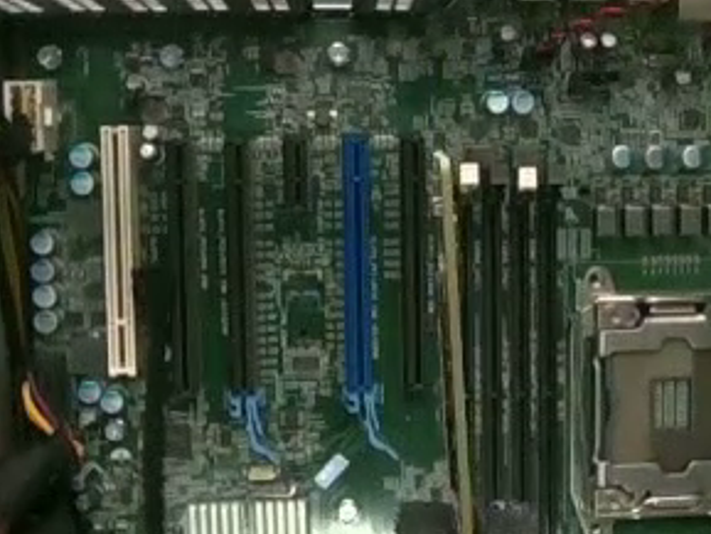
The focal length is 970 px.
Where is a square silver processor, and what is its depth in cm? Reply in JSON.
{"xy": [672, 409], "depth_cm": 36.6}
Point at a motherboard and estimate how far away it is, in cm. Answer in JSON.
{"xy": [677, 353], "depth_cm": 36.5}
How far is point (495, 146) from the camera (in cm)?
35.6
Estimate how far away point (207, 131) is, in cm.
34.8
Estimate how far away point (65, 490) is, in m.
0.33
